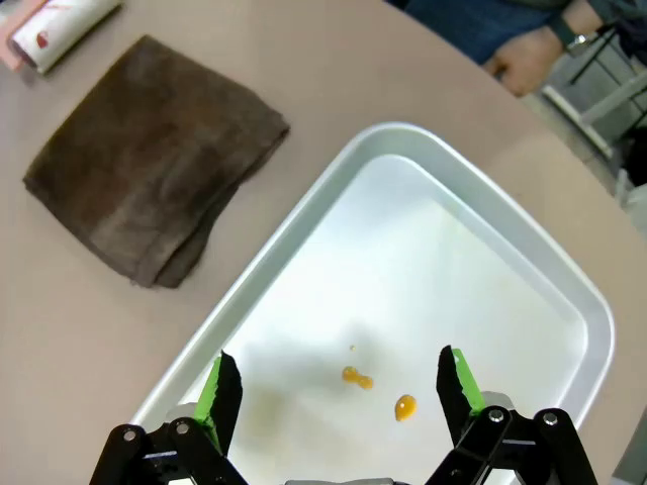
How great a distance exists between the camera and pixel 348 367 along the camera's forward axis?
0.793 feet

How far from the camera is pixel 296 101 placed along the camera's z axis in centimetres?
27.2

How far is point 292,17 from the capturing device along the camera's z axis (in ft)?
0.943

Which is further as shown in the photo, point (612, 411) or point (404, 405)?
point (612, 411)

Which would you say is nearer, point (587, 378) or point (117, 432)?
point (117, 432)

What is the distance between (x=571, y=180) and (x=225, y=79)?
0.329 m

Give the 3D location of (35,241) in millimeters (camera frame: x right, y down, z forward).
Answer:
(-225, -6, 226)

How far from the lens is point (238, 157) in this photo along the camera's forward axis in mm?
246

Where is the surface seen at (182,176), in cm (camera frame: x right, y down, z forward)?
(-9.6, -5.0, 23.6)

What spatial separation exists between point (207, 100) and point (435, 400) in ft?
0.915

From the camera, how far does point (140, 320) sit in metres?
0.229

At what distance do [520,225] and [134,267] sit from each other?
0.287m

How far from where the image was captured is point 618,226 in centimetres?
30.3

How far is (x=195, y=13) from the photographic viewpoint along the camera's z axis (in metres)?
0.276

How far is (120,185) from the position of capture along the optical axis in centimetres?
23.0

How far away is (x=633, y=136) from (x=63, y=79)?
1.812 meters

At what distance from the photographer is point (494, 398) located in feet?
0.326

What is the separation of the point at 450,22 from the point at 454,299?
36.4cm

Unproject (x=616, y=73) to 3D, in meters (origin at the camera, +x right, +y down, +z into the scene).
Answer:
(1.591, -0.961, 1.372)

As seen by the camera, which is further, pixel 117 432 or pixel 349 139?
pixel 349 139

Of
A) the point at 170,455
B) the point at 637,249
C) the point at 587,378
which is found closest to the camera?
the point at 170,455

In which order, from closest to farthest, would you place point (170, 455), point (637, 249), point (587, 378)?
point (170, 455)
point (587, 378)
point (637, 249)

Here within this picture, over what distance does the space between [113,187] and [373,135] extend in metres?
0.188
